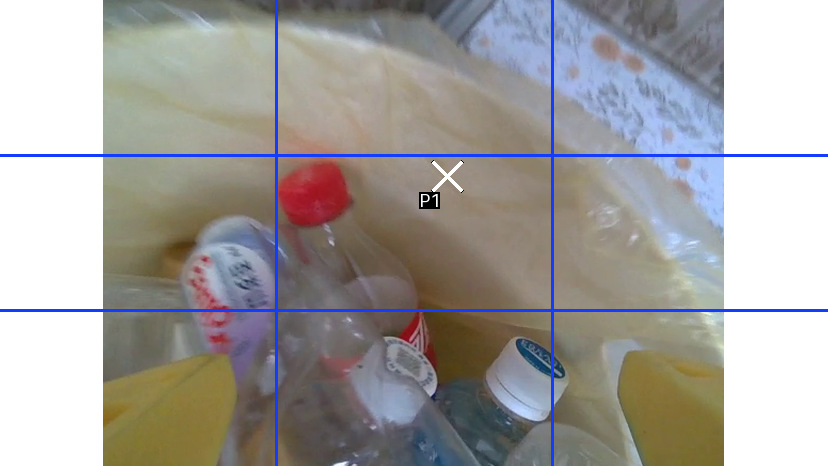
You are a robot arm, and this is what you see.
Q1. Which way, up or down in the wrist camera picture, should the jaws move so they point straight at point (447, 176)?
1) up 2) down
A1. 1) up

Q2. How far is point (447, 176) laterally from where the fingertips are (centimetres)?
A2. right: 0.9 centimetres

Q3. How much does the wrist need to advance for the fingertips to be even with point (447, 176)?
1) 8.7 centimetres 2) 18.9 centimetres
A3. 1) 8.7 centimetres

